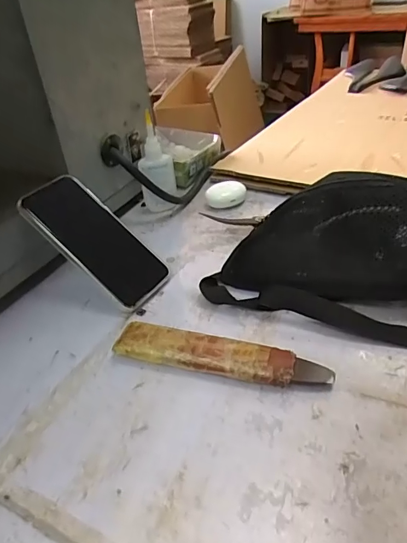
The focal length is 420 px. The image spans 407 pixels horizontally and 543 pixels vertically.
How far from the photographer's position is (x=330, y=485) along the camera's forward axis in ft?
0.926

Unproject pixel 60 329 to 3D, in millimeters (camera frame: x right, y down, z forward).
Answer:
(-143, 59, 426)

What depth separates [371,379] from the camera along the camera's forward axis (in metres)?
0.345

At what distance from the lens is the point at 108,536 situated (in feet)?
0.881

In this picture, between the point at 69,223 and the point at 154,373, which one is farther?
the point at 69,223

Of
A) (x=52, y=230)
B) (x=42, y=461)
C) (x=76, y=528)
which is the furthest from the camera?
(x=52, y=230)

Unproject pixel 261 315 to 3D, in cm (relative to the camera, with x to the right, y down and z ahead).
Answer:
(5.8, 4.3, 41.8)

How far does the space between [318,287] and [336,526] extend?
0.203 metres

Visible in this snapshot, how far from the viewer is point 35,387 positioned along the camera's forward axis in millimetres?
370

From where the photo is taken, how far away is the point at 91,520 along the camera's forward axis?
0.278 metres

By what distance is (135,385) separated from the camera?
0.365 m

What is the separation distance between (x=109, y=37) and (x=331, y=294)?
1.315 feet

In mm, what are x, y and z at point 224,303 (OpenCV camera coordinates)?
(21, 32, 426)

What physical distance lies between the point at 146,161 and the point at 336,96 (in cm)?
51.3

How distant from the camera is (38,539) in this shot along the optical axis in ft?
0.887

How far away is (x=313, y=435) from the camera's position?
311mm

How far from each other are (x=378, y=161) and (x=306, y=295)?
333mm

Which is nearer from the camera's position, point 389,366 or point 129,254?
point 389,366

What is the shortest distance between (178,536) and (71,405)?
139mm

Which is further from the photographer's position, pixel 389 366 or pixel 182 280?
pixel 182 280

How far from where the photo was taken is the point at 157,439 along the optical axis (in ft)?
1.051

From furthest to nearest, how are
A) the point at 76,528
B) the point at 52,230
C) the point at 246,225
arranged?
the point at 246,225
the point at 52,230
the point at 76,528

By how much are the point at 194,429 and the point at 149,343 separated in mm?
88
